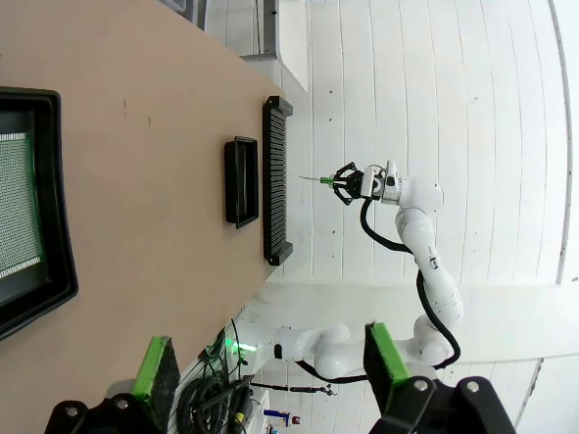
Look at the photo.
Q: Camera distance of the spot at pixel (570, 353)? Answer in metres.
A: 1.81
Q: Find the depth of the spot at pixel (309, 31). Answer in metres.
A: 1.99
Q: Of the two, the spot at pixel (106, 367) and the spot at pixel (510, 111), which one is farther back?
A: spot at pixel (510, 111)
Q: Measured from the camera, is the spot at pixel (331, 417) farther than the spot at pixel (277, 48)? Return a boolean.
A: True
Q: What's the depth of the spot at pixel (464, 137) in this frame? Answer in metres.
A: 1.86
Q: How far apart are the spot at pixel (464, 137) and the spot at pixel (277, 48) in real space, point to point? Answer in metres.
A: 1.28
